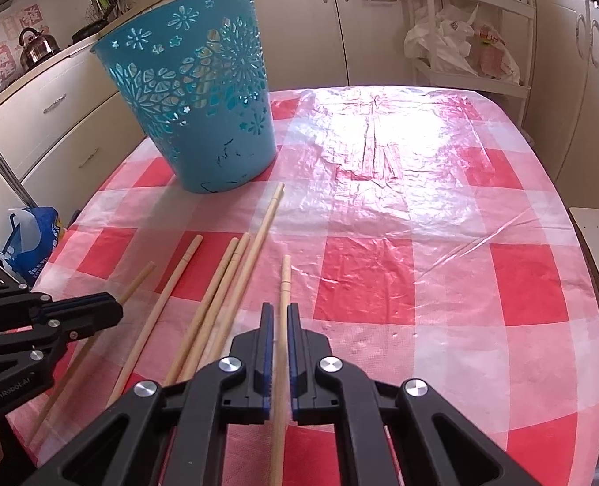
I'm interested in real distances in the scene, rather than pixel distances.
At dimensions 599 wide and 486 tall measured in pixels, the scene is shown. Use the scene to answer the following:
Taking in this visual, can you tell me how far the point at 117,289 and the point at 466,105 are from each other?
410 millimetres

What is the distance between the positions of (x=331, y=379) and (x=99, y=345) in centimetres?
16.9

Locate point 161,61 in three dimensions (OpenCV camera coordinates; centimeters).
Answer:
(-8.2, -11.3, 12.3)

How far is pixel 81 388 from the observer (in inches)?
4.78

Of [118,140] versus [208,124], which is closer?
[208,124]

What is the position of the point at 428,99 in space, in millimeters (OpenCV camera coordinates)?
(161, -176, 273)

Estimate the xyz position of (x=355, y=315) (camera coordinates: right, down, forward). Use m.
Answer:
(0.030, 0.038, 0.137)

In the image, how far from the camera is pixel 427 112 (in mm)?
253

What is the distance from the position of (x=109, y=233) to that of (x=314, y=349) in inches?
9.30

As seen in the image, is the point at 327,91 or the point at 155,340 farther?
the point at 327,91

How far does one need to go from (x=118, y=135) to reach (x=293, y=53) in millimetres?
972

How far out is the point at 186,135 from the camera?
0.569 ft

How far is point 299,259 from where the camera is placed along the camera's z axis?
0.547ft

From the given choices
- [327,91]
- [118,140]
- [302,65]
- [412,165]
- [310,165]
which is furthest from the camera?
[118,140]

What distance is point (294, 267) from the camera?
16.4 centimetres

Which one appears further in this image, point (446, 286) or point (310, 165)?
point (310, 165)

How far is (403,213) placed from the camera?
0.569 feet

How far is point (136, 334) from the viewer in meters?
0.147

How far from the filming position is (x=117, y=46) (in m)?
0.106

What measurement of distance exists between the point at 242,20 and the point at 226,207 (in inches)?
5.71

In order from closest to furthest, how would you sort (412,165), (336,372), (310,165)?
(336,372)
(412,165)
(310,165)

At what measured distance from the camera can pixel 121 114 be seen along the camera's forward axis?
1.086m

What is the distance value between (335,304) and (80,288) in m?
0.213
